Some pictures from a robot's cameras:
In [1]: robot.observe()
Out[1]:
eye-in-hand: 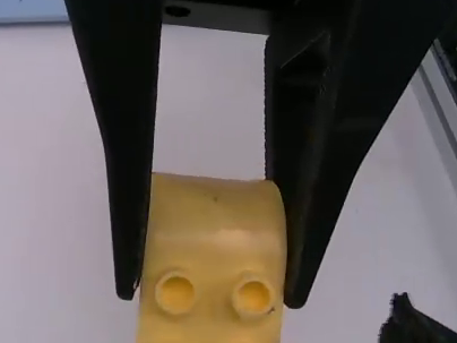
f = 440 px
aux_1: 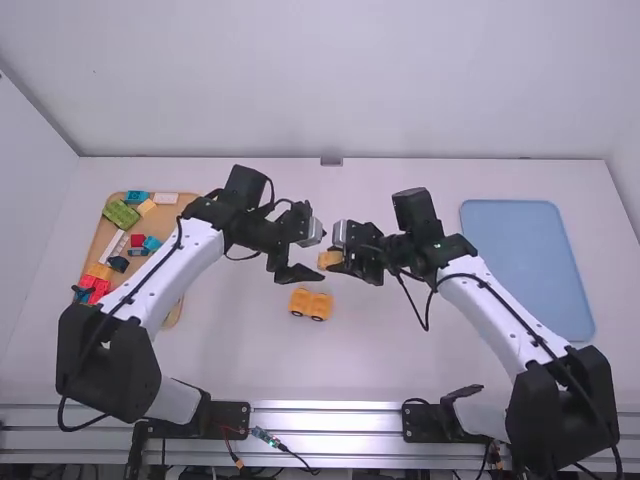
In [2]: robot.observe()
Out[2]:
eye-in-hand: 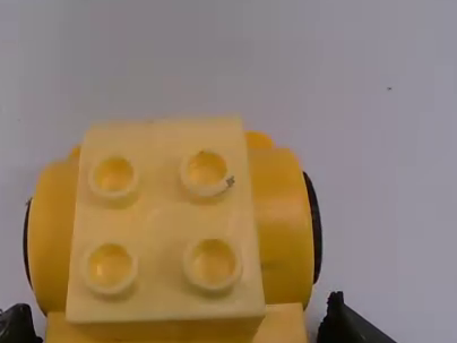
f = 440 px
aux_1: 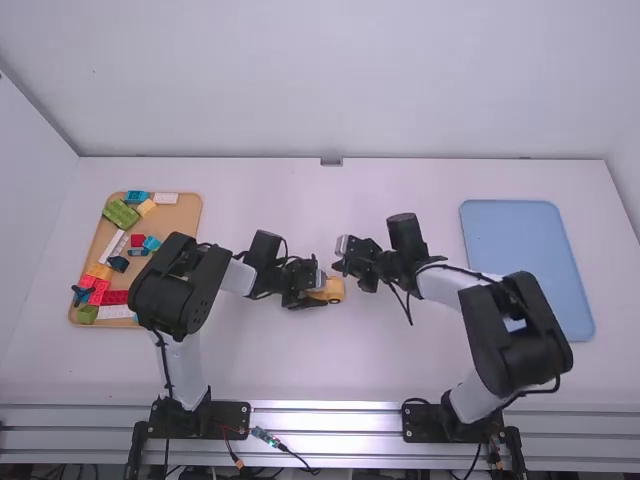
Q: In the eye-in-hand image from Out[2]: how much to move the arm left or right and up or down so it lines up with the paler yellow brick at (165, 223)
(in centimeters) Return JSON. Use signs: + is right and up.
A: {"right_cm": 0, "up_cm": 3}
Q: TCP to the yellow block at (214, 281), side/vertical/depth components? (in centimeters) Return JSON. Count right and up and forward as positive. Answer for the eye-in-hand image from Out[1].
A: {"right_cm": 1, "up_cm": 1, "forward_cm": 0}
